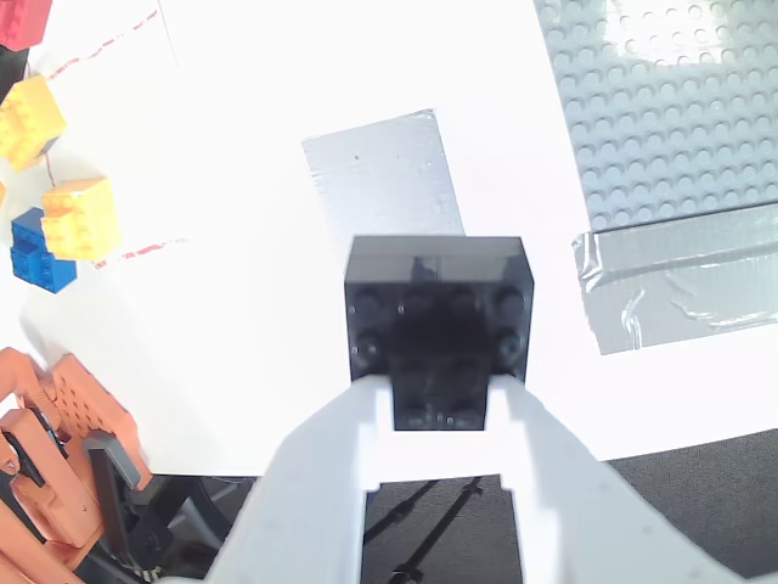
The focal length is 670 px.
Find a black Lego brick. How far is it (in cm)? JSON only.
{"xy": [438, 319], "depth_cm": 11.4}
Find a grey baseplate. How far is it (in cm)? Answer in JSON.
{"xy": [669, 110], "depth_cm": 20.0}
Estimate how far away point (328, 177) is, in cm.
24.2
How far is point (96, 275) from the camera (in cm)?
29.6
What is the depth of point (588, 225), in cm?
22.6
